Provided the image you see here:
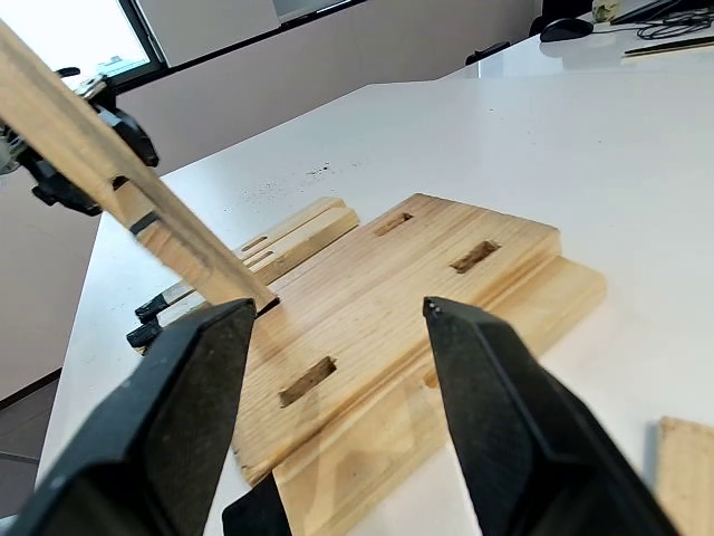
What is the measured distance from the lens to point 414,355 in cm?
15.3

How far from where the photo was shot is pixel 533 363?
0.064 meters

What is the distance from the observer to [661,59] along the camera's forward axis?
422 millimetres

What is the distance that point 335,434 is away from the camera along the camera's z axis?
139mm

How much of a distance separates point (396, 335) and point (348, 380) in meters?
0.031

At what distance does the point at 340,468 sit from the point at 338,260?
13.5 cm

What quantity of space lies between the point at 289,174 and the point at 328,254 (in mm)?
339

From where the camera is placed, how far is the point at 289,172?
546 mm

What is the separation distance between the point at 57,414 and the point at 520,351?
33.6 centimetres

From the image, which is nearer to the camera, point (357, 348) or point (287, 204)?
point (357, 348)

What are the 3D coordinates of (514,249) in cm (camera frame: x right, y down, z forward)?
(8.6, -2.0, 18.0)

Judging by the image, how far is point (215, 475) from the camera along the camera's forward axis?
0.074 metres

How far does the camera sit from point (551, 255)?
186 mm

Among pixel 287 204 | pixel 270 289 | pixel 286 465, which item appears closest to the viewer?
pixel 286 465

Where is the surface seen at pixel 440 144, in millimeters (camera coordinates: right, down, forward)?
(111, -180, 431)

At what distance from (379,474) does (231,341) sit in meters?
0.084

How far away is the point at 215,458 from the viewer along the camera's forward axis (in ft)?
0.244

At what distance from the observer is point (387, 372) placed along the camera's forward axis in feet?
0.487

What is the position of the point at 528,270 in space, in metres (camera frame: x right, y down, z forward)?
(0.092, -0.008, 0.178)

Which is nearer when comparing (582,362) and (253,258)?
(582,362)

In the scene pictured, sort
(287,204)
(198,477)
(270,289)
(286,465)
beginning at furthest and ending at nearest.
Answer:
(287,204), (270,289), (286,465), (198,477)

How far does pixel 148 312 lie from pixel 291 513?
0.211 m

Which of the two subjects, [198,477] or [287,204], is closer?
[198,477]
